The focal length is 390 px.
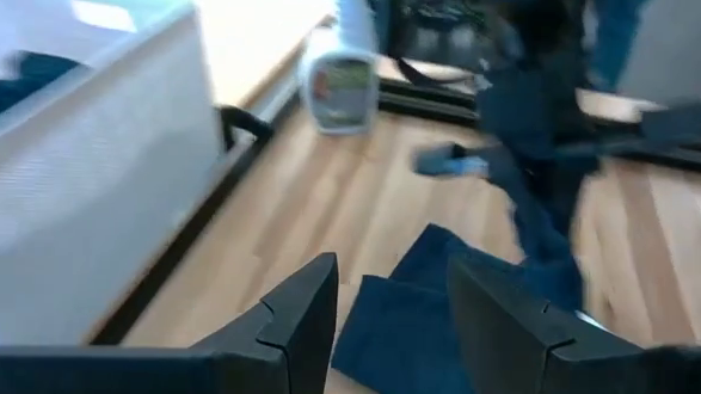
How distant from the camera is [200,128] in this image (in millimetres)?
476

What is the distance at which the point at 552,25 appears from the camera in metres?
0.235

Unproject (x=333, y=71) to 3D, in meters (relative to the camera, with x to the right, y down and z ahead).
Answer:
(-0.022, -0.172, 0.533)

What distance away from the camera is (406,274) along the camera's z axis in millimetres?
427

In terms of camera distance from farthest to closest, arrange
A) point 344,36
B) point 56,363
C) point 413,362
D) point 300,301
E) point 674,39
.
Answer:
point 674,39 > point 344,36 > point 413,362 > point 300,301 > point 56,363

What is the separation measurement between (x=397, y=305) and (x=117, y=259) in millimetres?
292

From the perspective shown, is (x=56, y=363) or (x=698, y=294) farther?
(x=698, y=294)

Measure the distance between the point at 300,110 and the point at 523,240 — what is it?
0.470 metres

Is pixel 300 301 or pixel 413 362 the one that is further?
pixel 413 362

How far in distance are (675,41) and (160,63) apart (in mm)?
3467

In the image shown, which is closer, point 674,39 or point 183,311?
point 183,311

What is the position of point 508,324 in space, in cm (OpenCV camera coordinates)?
(2.9, 2.4, 7.0)

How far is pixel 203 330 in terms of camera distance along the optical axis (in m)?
0.390

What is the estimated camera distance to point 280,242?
464 mm

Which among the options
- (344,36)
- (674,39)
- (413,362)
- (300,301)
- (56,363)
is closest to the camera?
(56,363)

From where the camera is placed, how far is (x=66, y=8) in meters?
0.484

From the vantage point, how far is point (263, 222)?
19.17 inches

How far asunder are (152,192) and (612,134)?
1.391ft

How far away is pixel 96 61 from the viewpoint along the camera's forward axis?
0.324 m

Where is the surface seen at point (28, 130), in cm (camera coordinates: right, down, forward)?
(-22.9, -4.7, 28.1)

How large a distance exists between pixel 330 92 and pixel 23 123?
1.169 ft

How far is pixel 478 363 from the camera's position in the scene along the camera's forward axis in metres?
0.085

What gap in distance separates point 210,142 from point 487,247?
1.222 ft
